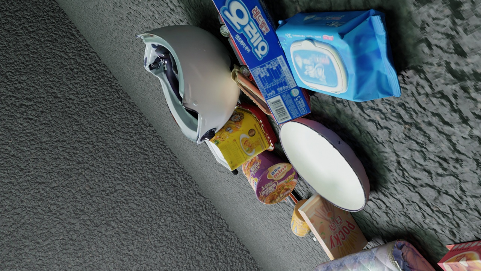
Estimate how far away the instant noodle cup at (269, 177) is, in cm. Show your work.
Edges: (258, 154), (284, 199)
Actual size: about 12.1 cm
Apparent size = sqrt((284 - 258)^2 + (199 - 154)^2) = 52 px
Focal length: about 340 px
Distance = focal length * actual size / apparent size = 340 * 12.1 / 52 = 79.1 cm
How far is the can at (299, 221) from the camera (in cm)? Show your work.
Edges: (300, 200), (303, 236)
Actual size: about 9.2 cm
Apparent size = sqrt((303 - 300)^2 + (236 - 200)^2) = 36 px
Distance = focal length * actual size / apparent size = 340 * 9.2 / 36 = 86.9 cm
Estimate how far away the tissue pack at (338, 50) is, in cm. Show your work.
Edges: (283, 52), (391, 53)
Actual size: about 12.3 cm
Apparent size = sqrt((391 - 283)^2 + (53 - 52)^2) = 108 px
Distance = focal length * actual size / apparent size = 340 * 12.3 / 108 = 38.7 cm
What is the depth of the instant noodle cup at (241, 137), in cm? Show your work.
Edges: (211, 150), (268, 120)
Actual size: about 14.4 cm
Apparent size = sqrt((268 - 211)^2 + (150 - 120)^2) = 64 px
Distance = focal length * actual size / apparent size = 340 * 14.4 / 64 = 76.5 cm
